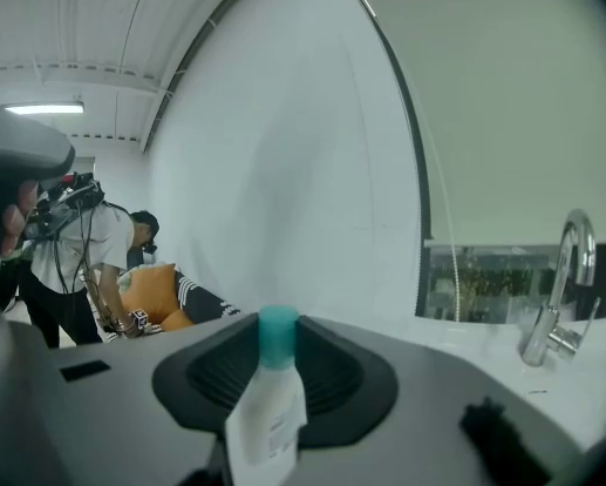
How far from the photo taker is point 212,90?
2.383 feet

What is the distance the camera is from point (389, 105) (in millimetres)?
302

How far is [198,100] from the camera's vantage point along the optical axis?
85.1 centimetres

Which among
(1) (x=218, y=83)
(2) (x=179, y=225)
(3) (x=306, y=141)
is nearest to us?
(3) (x=306, y=141)

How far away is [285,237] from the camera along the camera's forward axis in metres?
0.526

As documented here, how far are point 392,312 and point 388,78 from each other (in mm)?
523

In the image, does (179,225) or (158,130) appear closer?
(179,225)

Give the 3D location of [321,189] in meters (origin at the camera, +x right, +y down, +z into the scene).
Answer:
(0.049, -0.134, 0.433)

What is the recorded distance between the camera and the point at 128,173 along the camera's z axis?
6.967ft

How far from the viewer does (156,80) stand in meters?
1.110

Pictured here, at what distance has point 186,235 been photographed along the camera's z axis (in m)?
1.078

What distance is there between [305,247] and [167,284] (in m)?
1.243

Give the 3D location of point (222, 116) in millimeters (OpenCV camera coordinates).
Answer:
(-387, -619, 681)

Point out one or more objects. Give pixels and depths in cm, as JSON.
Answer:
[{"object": "teal cap", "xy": [278, 338], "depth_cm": 10.2}]

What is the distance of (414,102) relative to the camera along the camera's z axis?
0.997 ft

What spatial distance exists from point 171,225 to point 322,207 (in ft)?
5.038

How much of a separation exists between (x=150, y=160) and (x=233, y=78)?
2.746m

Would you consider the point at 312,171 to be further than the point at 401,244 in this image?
Yes
